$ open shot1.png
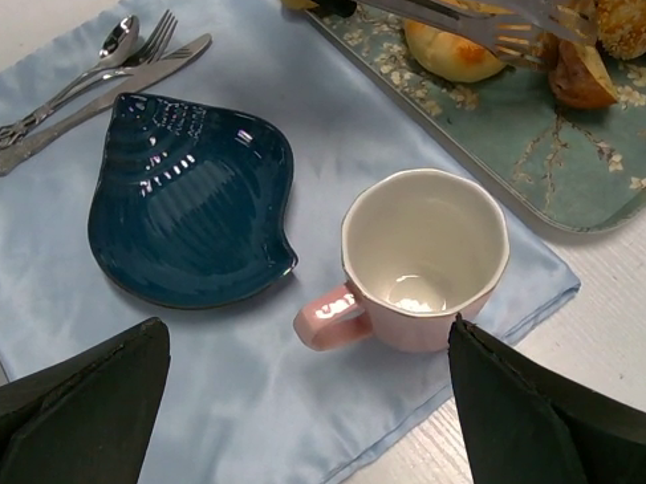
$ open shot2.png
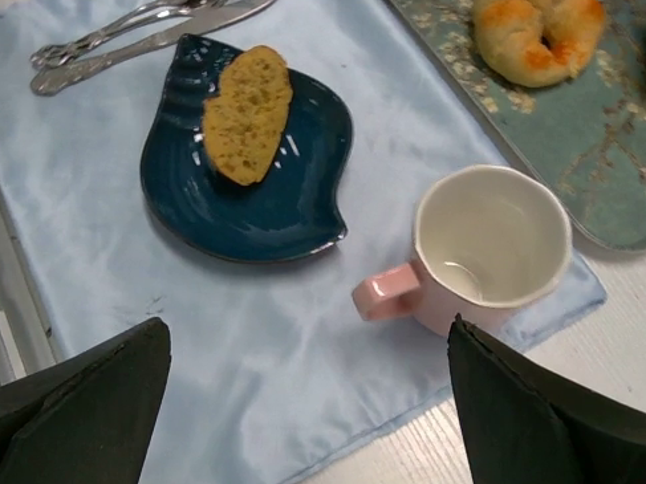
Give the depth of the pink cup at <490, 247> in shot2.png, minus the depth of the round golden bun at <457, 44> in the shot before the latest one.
-6.3 cm
